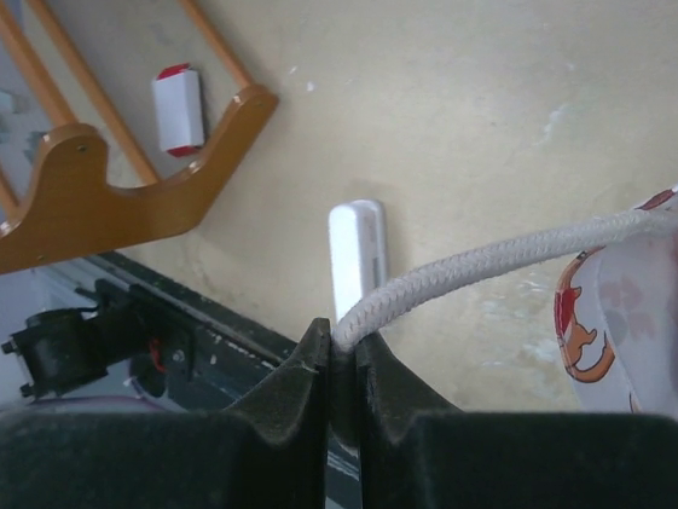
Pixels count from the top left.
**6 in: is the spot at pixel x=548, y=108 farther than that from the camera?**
Yes

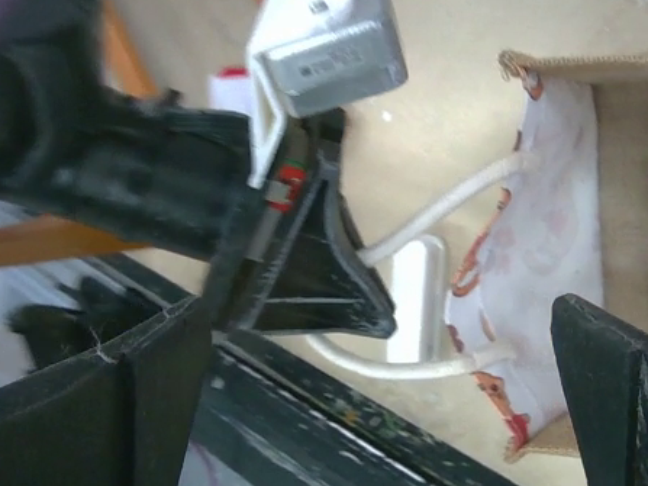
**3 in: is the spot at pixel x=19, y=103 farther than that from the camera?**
Yes

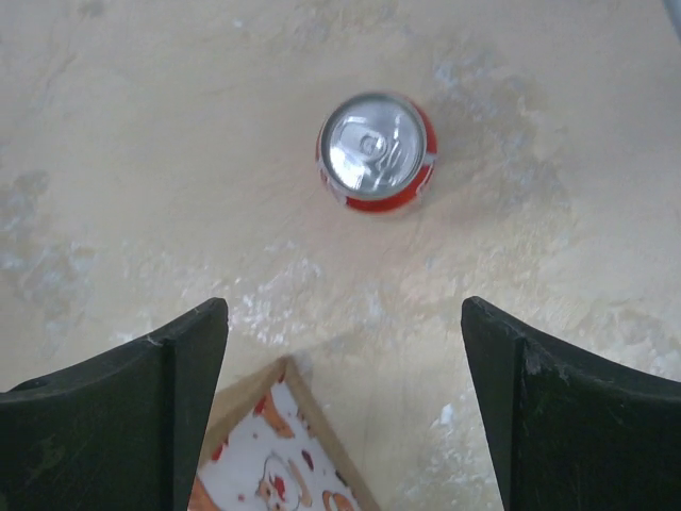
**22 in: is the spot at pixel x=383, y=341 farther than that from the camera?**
No

